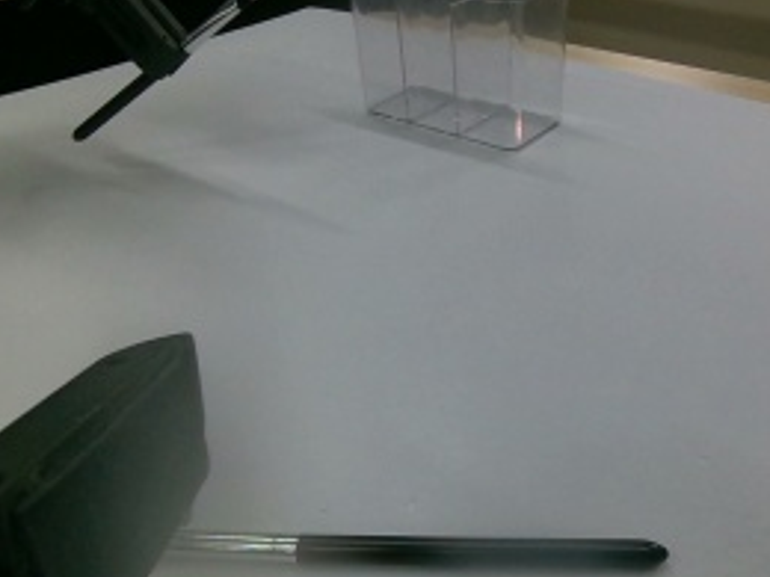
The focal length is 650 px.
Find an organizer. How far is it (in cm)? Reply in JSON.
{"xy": [457, 16], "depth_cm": 35.6}
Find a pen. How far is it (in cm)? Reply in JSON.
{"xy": [620, 554], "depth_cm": 17.8}
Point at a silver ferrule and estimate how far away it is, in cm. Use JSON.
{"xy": [223, 545], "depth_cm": 18.9}
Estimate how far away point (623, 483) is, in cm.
20.0
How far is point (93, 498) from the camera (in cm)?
6.1
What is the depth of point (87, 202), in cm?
36.6
